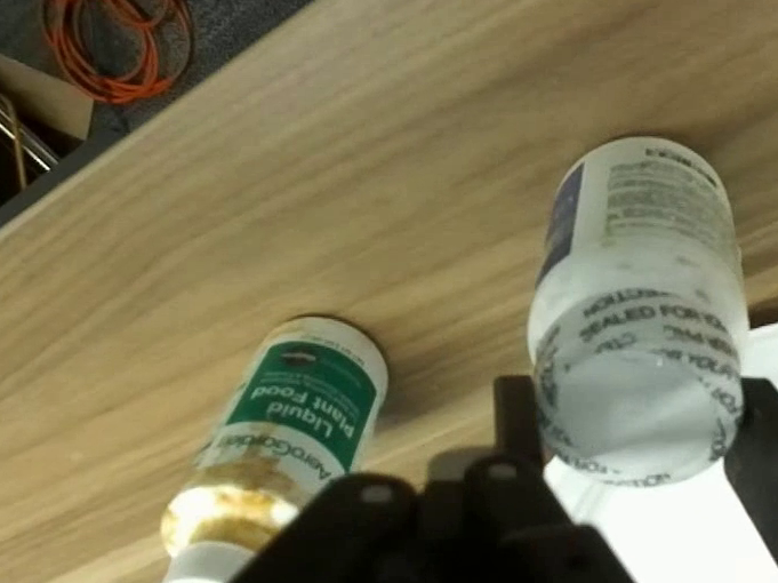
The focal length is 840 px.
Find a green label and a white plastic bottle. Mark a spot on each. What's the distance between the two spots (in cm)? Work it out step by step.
Green label: pixel (310, 392), depth ≈ 22.5 cm
White plastic bottle: pixel (640, 309), depth ≈ 15.5 cm
Difference in the image plane ≈ 7.9 cm
Depth difference = 22.5 − 15.5 = 7.0 cm
Distance = √(difference in the image plane² + depth difference²) = √(7.9² + 7.0²) = 10.6 cm
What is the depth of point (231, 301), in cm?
25.7
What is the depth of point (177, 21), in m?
1.29
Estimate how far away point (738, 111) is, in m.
0.21
